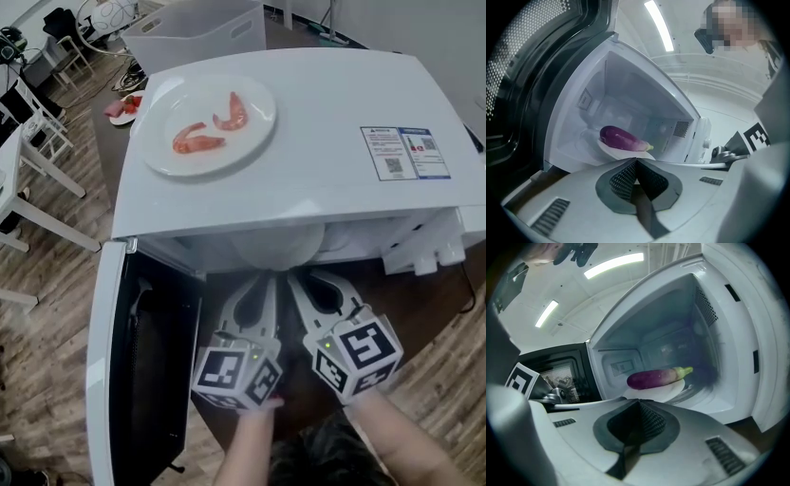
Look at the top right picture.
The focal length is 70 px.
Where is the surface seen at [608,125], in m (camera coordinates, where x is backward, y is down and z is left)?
(-0.339, 0.017, 0.145)

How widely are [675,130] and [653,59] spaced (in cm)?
293.2

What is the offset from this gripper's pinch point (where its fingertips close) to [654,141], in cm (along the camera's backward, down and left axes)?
(-18.8, 3.1, -6.3)

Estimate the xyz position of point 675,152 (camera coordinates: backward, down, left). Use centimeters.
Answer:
(-20.5, 10.0, -12.1)

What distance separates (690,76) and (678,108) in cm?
223.7

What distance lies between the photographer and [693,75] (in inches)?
56.28

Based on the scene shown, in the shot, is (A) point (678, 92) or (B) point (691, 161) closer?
(A) point (678, 92)

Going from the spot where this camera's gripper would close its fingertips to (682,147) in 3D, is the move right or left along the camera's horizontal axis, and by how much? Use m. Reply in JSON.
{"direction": "right", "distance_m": 0.128}

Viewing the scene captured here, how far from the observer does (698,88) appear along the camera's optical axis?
179.1cm

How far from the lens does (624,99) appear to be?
318 millimetres

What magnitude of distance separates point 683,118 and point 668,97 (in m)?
0.112

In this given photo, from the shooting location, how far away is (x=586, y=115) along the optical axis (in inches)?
9.27

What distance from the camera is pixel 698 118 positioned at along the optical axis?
20.4 cm

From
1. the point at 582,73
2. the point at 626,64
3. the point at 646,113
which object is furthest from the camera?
the point at 646,113

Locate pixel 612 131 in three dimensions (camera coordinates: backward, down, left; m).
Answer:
(-0.136, 0.020, 0.051)

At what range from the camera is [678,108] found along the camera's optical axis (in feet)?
0.586

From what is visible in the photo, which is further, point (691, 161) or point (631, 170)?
point (691, 161)

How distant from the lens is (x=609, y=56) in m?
0.095

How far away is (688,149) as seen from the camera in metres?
0.190

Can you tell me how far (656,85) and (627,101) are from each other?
0.683 feet

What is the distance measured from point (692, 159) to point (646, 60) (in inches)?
11.35

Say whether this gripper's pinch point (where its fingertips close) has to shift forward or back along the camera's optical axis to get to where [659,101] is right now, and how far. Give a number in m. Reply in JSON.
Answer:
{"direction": "forward", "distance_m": 0.081}

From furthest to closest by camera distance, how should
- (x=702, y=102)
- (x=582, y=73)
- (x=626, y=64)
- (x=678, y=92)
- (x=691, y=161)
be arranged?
(x=702, y=102) → (x=691, y=161) → (x=678, y=92) → (x=626, y=64) → (x=582, y=73)

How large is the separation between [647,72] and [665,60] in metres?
2.880

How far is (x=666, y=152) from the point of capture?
0.234 meters

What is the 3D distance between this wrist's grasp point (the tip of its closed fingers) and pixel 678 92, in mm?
154

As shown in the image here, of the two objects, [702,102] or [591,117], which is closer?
[591,117]
